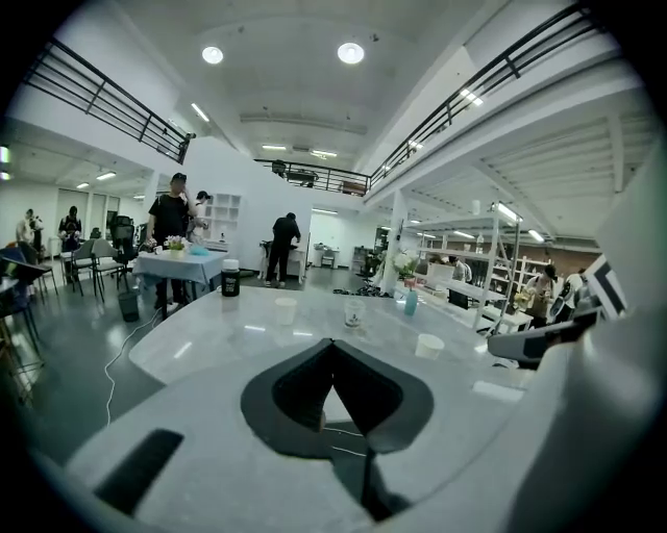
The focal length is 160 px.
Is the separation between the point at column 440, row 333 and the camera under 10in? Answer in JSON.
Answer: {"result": false}
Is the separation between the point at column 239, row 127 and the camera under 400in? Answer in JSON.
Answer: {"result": true}
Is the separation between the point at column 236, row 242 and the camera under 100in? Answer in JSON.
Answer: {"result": false}
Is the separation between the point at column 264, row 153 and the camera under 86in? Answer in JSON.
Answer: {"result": false}
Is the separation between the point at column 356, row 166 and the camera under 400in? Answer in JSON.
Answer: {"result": true}
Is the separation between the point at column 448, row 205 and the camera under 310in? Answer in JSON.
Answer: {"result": true}
